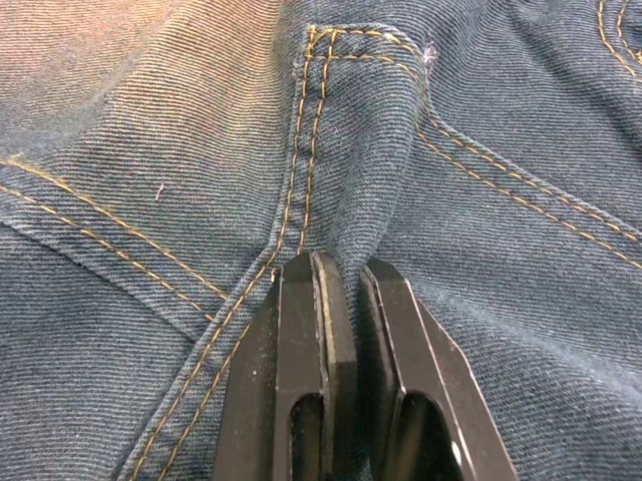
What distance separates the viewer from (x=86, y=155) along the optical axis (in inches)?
3.72

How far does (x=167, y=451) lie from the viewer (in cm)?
8.0

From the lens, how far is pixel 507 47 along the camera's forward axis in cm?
12.1

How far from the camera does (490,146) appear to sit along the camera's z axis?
0.358 ft

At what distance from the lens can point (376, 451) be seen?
0.066 meters

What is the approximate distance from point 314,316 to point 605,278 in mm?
78

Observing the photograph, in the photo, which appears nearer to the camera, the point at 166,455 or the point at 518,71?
the point at 166,455

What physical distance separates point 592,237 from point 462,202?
33 mm

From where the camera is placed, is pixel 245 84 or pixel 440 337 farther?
pixel 245 84

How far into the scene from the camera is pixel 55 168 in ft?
0.308

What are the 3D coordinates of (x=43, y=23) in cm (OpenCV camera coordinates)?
(-9.7, -7.6, 13.8)

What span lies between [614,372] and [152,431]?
98mm

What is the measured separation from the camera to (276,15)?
120 mm

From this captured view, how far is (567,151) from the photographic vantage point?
10.9 centimetres

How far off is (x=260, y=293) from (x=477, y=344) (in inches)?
1.98

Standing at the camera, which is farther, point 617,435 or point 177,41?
point 177,41

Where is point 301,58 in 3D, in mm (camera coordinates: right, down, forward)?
(-5, -48, 104)

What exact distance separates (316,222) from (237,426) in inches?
2.15

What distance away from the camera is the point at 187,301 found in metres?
0.092

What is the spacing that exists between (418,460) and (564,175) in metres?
0.086

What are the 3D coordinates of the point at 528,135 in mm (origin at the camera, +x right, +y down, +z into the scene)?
(59, -29, 111)
